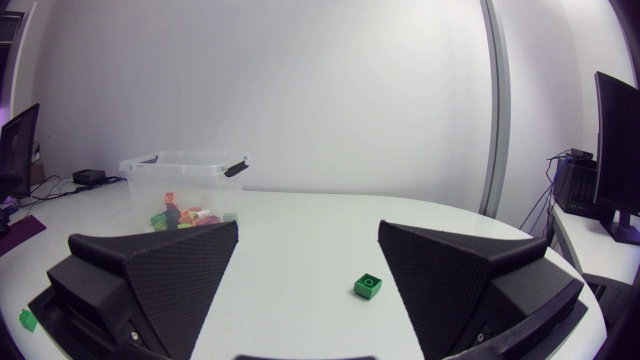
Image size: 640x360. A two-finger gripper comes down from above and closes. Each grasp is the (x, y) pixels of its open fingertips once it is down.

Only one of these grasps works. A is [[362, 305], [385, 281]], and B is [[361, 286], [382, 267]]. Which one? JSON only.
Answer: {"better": "A", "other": "finger_hits_object"}

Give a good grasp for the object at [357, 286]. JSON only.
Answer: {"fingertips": [[353, 282], [382, 296]]}

